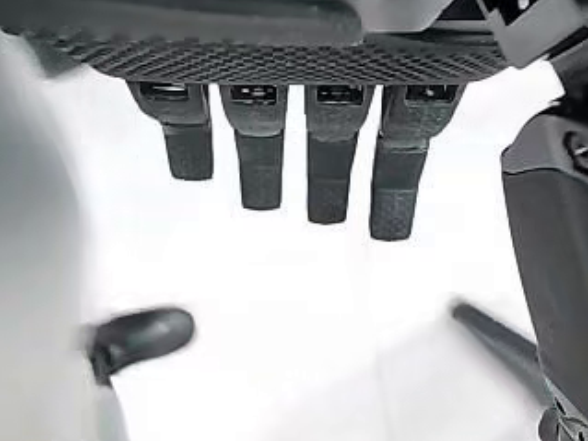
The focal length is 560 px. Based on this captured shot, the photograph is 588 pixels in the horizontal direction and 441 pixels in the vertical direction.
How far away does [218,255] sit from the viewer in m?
0.654

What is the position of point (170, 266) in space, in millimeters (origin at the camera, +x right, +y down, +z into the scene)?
(-142, 53, 640)

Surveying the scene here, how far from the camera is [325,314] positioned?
2.313 feet

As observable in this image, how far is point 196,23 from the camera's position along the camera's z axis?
0.061 meters

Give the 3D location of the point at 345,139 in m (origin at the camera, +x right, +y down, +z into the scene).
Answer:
(0.013, -0.020, 0.143)

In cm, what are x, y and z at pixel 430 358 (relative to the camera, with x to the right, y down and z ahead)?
(18.2, 18.6, 75.1)

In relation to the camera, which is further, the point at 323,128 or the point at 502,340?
the point at 502,340

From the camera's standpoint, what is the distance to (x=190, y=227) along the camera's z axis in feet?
2.093

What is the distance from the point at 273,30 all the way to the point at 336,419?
0.730 metres

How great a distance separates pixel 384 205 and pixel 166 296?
1.717 ft

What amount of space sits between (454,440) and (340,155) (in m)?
0.746

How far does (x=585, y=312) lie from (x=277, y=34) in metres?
0.061

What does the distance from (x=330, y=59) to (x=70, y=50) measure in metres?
0.036

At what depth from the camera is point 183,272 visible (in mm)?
646

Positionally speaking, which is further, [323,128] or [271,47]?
[323,128]

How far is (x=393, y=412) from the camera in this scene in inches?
29.62

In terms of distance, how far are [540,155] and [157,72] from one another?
0.059 metres

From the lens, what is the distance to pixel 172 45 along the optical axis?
0.074 meters

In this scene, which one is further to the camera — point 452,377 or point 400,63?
point 452,377

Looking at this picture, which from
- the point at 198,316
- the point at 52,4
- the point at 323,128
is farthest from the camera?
the point at 198,316

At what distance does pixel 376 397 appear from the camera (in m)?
0.742

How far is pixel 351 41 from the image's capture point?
0.066m

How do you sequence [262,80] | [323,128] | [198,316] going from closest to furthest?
1. [262,80]
2. [323,128]
3. [198,316]
